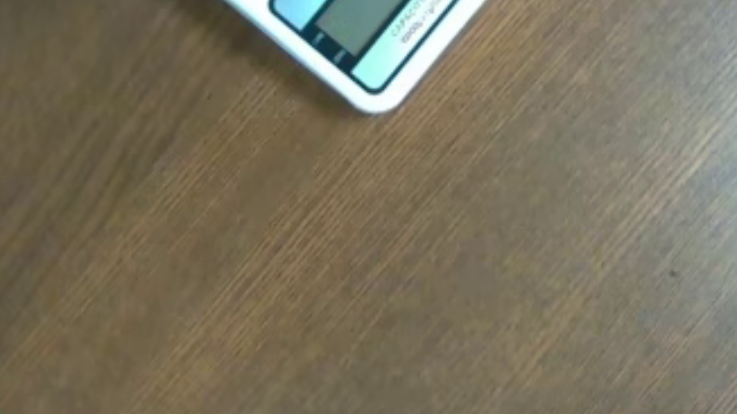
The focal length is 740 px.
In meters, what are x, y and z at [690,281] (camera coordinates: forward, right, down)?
(0.287, 0.125, 0.029)

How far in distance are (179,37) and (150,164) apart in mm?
54

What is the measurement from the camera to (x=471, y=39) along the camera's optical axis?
0.977 ft

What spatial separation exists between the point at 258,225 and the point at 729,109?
0.630 feet

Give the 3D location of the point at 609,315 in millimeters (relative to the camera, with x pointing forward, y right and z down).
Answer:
(287, 93, 42)

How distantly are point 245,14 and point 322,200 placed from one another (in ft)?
0.26

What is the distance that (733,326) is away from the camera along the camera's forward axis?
0.28 metres

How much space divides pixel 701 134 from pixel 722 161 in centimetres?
1.3

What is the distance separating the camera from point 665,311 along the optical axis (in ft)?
0.94

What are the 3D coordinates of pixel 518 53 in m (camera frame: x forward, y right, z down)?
(0.297, 0.060, -0.062)

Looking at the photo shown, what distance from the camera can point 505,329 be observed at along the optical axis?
0.947 ft

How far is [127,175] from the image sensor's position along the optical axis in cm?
30.0

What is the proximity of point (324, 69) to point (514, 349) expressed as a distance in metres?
0.13

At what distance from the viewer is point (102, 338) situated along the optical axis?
0.29 metres

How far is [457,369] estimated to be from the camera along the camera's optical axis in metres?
0.29

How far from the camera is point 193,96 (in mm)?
301

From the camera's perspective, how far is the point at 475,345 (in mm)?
289

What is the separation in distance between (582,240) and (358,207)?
0.292 ft
